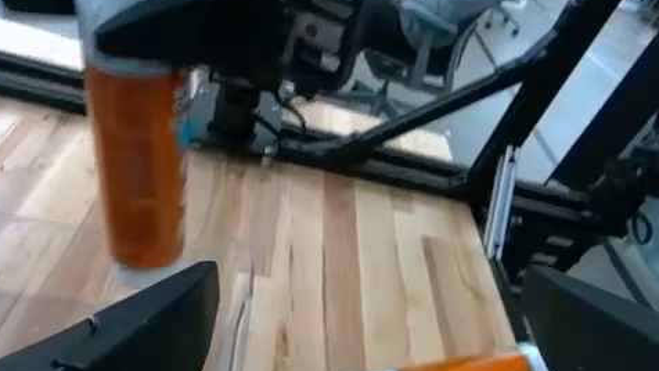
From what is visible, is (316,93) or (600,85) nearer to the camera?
(316,93)

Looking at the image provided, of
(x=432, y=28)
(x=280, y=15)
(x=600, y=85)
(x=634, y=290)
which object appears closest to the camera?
(x=280, y=15)

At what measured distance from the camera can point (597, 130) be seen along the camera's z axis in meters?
2.201

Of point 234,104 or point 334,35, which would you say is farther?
point 234,104

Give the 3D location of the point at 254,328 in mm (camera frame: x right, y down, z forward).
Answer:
(-71, 136, 420)

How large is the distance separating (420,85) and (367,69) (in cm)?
39.4

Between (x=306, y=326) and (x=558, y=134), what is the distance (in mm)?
2719

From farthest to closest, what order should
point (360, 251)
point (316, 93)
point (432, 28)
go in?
point (432, 28)
point (360, 251)
point (316, 93)

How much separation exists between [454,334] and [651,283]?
240.6 cm

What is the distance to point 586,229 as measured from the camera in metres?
0.717

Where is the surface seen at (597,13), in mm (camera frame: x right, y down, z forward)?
(299, -192, 499)

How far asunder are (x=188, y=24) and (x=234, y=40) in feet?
0.094

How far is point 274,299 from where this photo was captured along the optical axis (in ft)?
1.483

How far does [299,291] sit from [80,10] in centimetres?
34.4

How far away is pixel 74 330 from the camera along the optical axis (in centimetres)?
7.0

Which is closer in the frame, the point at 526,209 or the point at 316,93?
the point at 316,93

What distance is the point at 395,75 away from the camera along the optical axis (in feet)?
7.166

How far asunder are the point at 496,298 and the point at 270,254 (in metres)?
0.282

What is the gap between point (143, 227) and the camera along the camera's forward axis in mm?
257

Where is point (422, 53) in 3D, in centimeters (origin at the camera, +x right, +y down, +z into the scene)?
(43.0, -60.4, 208.0)

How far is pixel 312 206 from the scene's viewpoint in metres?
0.578

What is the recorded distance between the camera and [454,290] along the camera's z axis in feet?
1.747

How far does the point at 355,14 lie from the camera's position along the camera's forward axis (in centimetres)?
20.8
